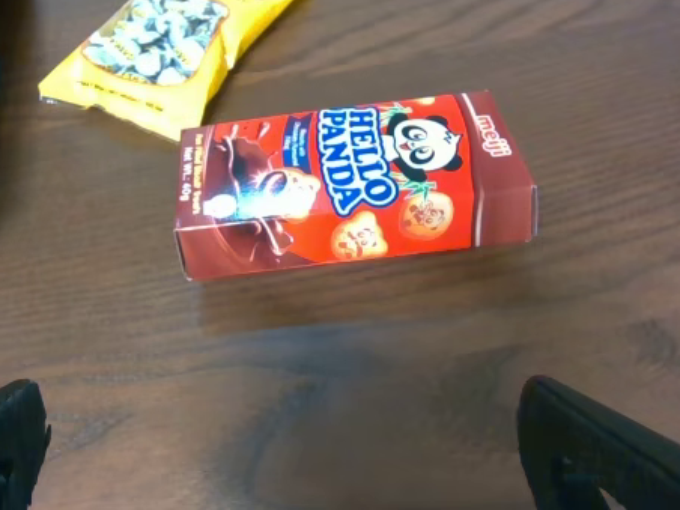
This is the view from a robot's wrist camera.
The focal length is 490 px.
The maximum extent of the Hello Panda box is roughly 14 cm.
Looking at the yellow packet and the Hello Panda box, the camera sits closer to the Hello Panda box.
